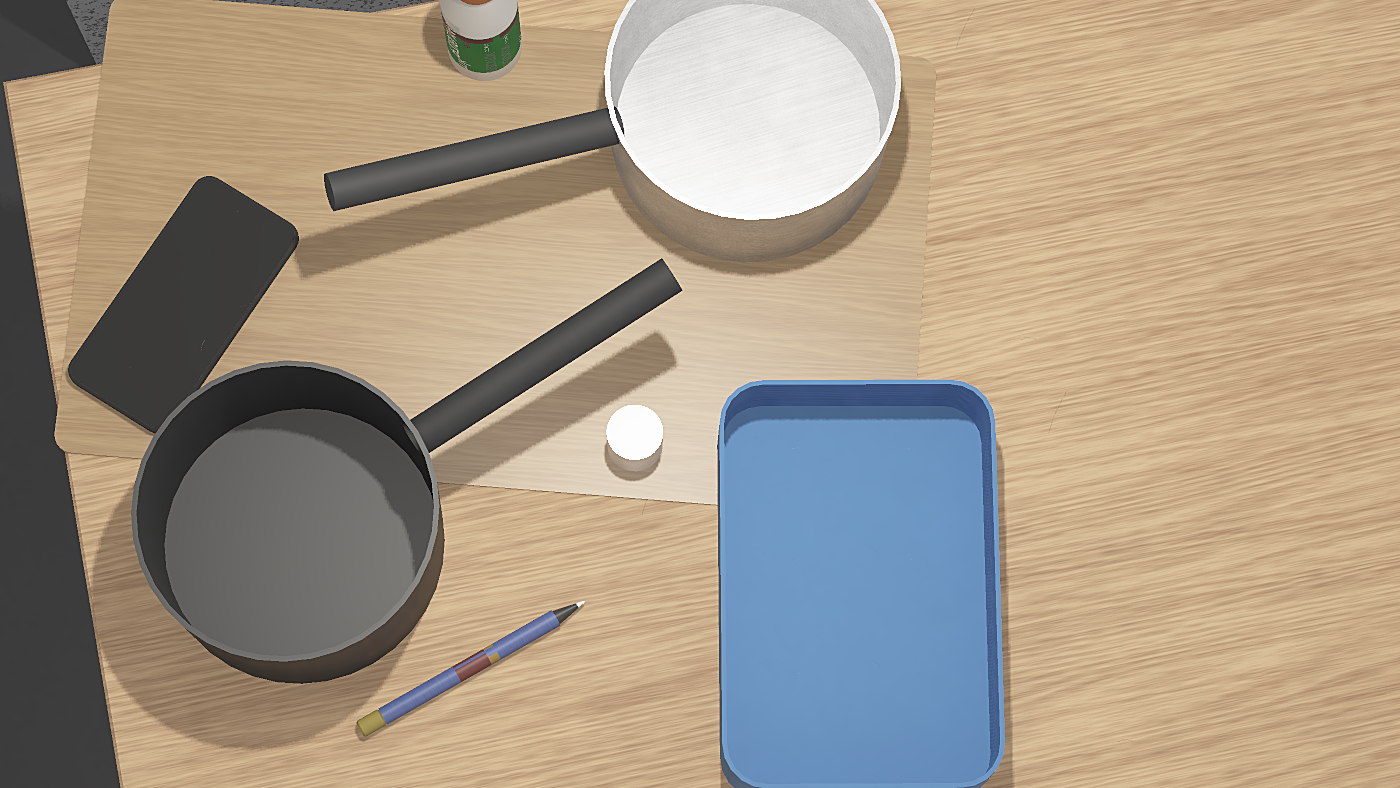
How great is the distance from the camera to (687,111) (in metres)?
1.950

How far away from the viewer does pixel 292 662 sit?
178.1 cm

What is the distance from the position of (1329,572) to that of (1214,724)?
114 mm

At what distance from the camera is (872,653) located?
6.149ft

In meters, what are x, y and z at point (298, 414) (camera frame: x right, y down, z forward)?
(-0.235, 0.012, 1.901)

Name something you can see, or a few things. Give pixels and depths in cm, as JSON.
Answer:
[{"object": "cylinder", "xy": [634, 437], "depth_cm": 187.4}, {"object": "pot", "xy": [323, 499], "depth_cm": 188.9}]

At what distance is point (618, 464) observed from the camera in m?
1.897

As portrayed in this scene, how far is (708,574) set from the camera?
6.195ft

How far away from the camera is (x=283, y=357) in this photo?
6.278 ft

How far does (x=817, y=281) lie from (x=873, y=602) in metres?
0.196

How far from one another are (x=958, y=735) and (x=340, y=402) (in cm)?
40.4

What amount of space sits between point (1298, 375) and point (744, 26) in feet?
1.286

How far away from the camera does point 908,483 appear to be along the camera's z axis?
189.9 cm

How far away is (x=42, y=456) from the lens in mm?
2616

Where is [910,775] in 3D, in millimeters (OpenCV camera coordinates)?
(120, 218, 1857)
